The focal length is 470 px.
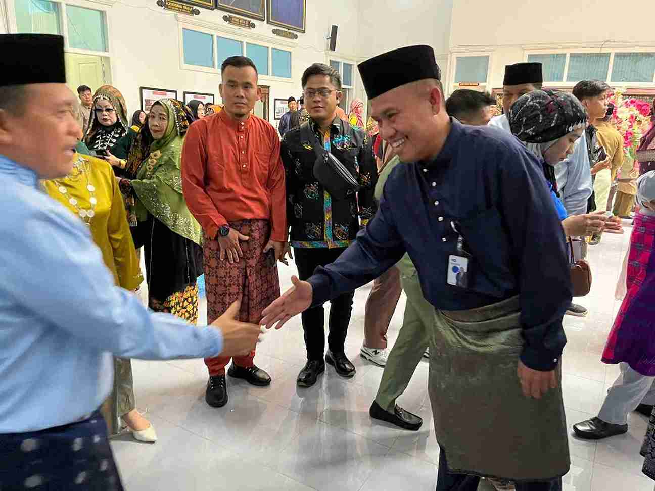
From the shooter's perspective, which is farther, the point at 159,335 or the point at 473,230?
the point at 473,230

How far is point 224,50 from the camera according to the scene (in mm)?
10266

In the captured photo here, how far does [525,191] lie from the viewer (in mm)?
1126

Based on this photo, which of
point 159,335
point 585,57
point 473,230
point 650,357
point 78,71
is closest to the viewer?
point 159,335

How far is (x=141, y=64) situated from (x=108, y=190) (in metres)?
7.67

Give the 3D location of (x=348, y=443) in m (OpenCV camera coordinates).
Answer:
(0.09, 0.90, 2.12)

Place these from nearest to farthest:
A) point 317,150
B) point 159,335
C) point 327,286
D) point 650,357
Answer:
point 159,335
point 327,286
point 650,357
point 317,150

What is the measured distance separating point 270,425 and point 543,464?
1.32m

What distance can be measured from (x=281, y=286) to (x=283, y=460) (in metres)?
2.27

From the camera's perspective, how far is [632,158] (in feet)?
21.0

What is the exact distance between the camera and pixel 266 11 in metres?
11.1

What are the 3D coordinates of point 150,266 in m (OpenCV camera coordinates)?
(-1.02, 0.12, 2.70)

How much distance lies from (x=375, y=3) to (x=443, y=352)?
50.3ft

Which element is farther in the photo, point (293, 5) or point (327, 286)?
point (293, 5)

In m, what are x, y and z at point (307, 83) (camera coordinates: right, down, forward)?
(-0.10, -0.85, 2.45)

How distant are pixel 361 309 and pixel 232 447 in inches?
73.7

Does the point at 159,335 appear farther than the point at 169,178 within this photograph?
No

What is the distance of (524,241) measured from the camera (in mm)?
1152

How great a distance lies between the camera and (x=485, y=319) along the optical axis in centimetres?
126

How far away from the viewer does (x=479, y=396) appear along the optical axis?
4.25ft

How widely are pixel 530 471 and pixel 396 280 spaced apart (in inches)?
61.3

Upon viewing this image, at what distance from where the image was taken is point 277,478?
1.91 meters

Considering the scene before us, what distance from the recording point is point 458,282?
48.0 inches
